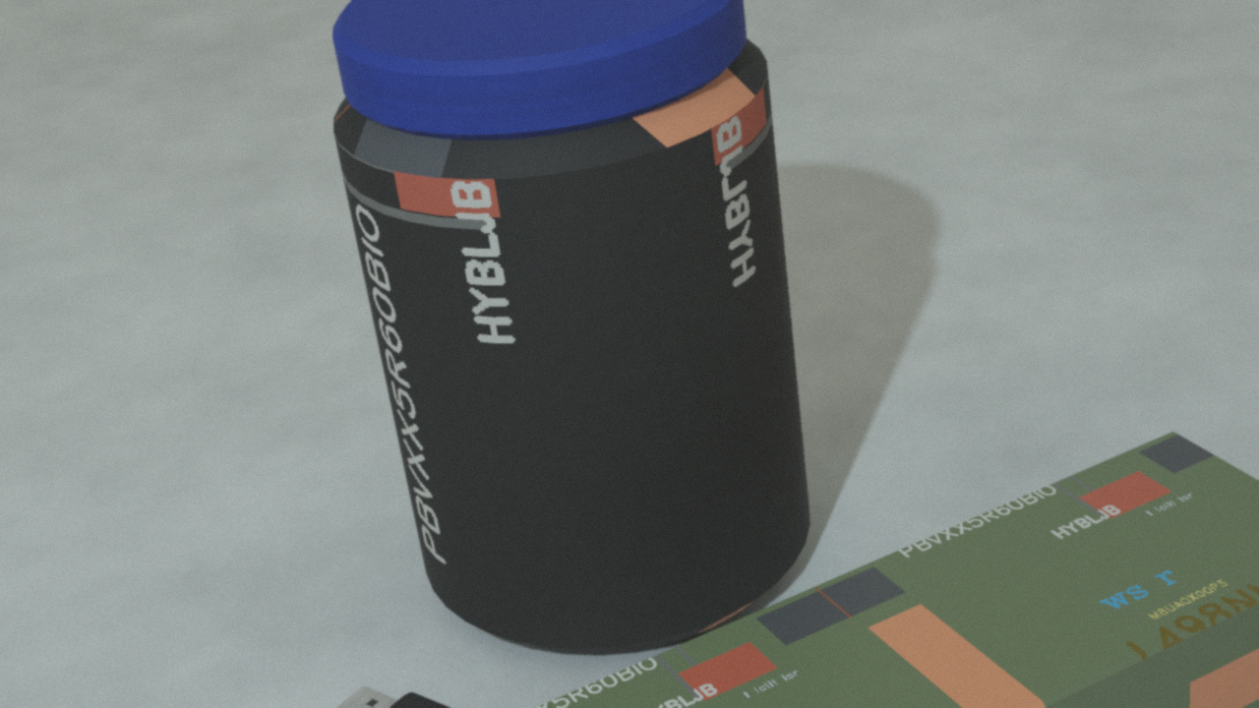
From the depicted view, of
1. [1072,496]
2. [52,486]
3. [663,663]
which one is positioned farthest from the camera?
[52,486]

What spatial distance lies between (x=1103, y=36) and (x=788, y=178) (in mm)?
145

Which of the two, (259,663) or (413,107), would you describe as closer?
(413,107)

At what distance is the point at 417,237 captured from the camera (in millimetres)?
354

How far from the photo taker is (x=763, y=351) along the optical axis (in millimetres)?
379

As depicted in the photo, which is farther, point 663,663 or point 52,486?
point 52,486

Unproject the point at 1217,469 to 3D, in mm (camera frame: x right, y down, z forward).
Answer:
(109, 22, 363)

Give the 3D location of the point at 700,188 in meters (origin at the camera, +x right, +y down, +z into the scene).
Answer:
(0.013, -0.030, 0.352)

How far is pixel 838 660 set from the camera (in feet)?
1.074

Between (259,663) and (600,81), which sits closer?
(600,81)

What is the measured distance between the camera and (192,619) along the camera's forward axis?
426 mm

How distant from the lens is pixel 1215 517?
1.148 feet

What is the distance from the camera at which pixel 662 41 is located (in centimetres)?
34.0

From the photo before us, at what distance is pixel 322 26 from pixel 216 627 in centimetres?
41.2

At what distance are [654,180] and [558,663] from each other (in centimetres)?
10.8

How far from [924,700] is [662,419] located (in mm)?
79

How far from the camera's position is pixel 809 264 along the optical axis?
1.777 feet

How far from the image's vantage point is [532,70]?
33.4 cm

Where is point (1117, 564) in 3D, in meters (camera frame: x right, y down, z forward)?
(0.085, 0.037, 0.341)

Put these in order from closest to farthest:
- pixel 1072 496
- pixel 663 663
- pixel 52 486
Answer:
pixel 663 663, pixel 1072 496, pixel 52 486

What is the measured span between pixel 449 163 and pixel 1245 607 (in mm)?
156

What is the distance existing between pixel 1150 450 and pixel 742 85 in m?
0.105

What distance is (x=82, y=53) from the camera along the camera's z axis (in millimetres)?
792
